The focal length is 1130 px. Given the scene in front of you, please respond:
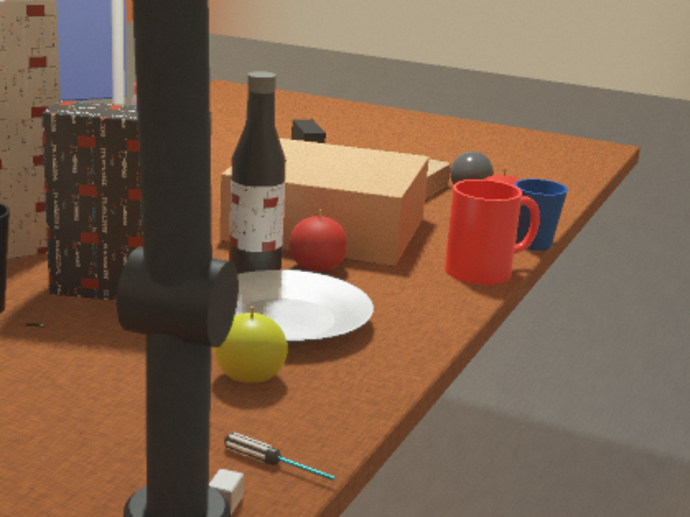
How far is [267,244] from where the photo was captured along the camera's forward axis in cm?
125.1

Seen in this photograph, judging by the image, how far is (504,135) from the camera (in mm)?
1951

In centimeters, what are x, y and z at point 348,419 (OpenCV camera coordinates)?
(0.3, 14.1, 99.4)

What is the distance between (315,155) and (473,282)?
0.285m

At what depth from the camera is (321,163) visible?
4.671 feet

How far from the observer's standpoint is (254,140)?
3.986 feet

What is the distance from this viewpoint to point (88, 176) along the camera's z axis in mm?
1151

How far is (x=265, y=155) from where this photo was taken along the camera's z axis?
3.992 feet

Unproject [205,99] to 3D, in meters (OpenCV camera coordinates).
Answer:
(-0.083, -0.094, 0.665)

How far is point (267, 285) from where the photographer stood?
123.5 centimetres

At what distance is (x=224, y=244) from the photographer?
1.379 meters

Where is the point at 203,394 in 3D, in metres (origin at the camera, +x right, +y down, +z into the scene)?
(-0.094, 0.090, 0.745)

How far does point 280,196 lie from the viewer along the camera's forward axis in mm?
1244
